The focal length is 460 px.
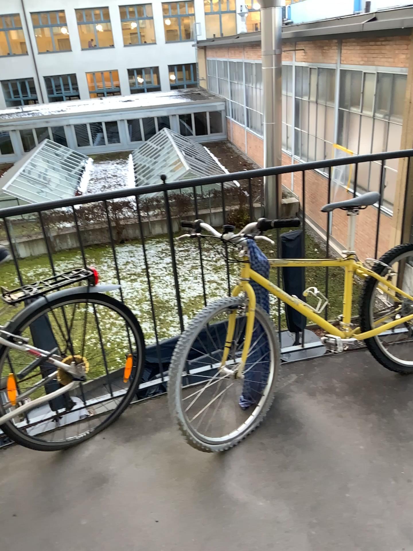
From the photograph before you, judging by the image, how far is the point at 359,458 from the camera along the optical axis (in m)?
1.80

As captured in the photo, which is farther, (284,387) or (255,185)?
(284,387)

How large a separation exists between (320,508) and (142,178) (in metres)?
1.44

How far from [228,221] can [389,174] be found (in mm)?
838

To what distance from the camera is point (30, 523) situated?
65.2 inches

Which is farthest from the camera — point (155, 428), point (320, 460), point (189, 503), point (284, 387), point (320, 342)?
point (320, 342)

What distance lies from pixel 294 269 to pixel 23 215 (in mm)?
1231

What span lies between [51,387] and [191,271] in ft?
2.51

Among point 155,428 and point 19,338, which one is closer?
point 19,338

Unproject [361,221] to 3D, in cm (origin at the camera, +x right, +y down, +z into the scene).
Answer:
(76, -23, 223)

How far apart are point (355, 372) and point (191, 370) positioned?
81cm

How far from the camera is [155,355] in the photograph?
2203mm

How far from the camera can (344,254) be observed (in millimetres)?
2178

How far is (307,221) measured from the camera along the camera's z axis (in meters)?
2.18

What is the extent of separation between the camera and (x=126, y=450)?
1.93 metres

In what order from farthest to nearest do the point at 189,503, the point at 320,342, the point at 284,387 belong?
the point at 320,342 → the point at 284,387 → the point at 189,503

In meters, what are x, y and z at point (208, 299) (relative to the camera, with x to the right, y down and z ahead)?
(0.01, 0.13, 1.98)

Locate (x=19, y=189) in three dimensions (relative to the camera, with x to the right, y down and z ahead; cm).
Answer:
(-75, -32, 185)

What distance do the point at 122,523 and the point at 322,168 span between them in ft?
5.49

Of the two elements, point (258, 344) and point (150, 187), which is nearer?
point (150, 187)

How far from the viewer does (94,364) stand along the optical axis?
2012 millimetres

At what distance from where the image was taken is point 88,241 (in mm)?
1904

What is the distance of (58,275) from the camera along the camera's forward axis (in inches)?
73.0
